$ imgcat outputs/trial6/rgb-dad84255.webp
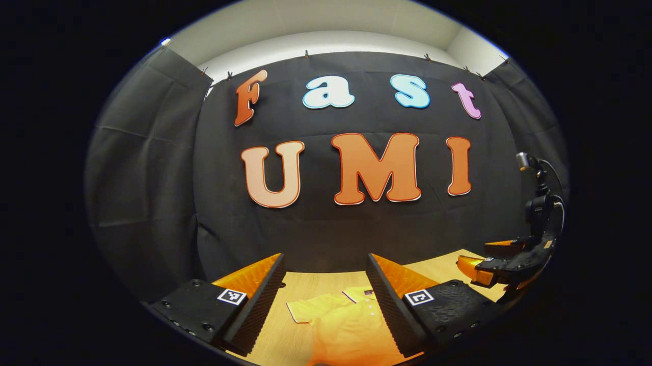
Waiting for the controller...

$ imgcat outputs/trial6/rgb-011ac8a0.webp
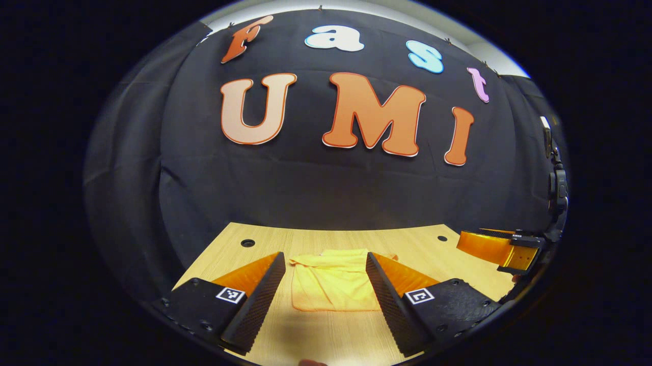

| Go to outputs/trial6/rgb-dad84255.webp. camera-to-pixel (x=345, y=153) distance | 25.6 inches |
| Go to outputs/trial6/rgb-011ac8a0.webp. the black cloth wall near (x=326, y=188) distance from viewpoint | 23.6 inches |
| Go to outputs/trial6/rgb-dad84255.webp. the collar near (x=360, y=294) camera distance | 18.6 inches |
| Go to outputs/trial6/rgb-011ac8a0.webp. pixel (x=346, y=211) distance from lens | 25.1 inches |
